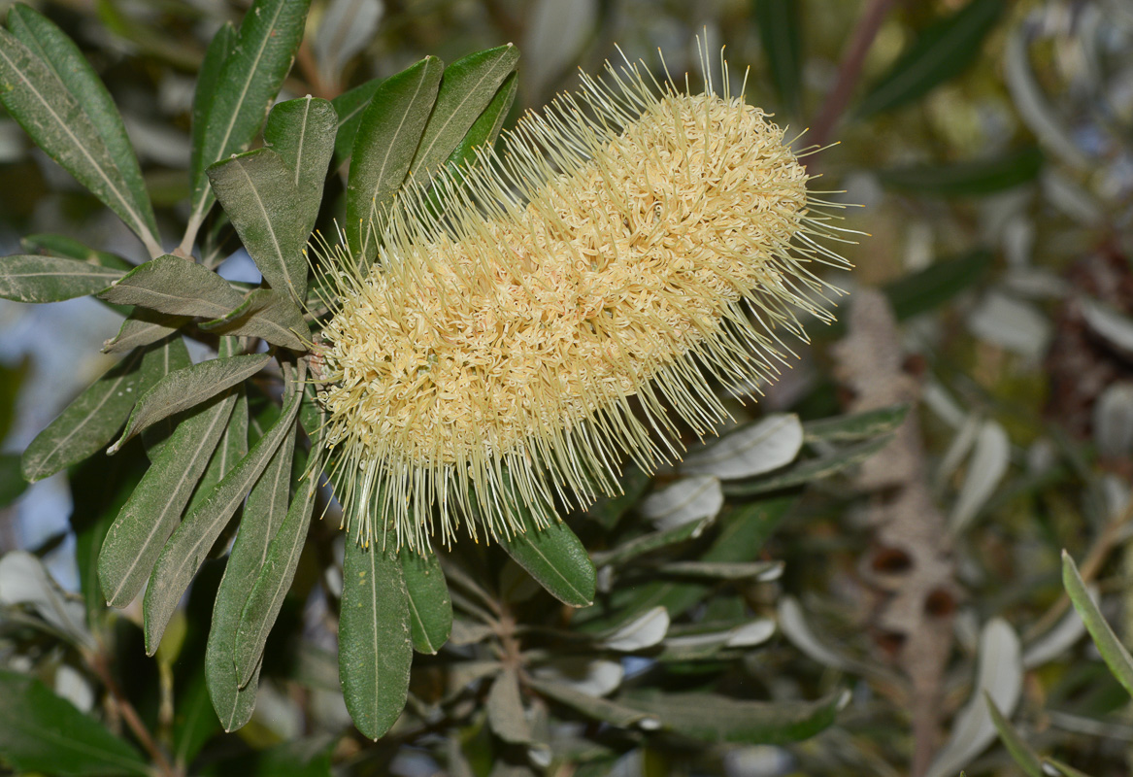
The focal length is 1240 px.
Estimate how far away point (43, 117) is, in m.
0.27
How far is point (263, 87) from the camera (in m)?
0.28
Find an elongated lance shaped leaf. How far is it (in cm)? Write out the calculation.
Location: (239, 588)
Edges: (222, 724), (290, 388)
Size in pixels = √((290 − 222)² + (724 − 388)²) = 343 px
Actual size ≈ 7.0 cm
Distance from the camera = focal length × actual size ÷ size in pixels = 1240 × 7.0 ÷ 343 = 25.3 cm
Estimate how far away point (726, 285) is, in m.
0.27
